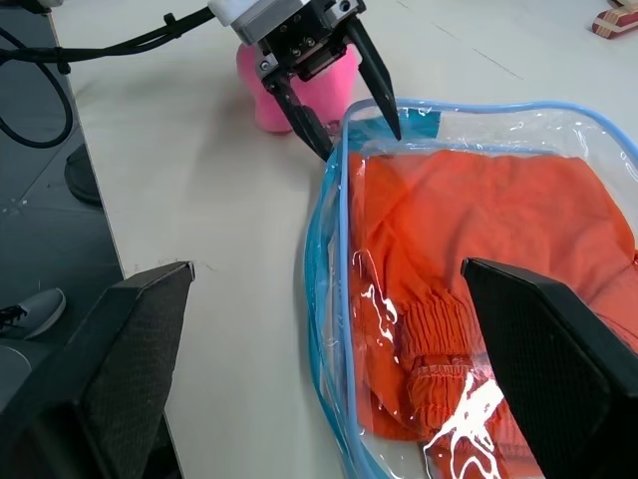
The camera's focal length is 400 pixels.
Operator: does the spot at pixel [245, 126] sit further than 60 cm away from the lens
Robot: nope
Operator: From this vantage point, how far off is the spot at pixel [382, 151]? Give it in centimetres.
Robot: 28.3 cm
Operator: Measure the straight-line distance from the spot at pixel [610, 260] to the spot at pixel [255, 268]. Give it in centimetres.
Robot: 21.2 cm
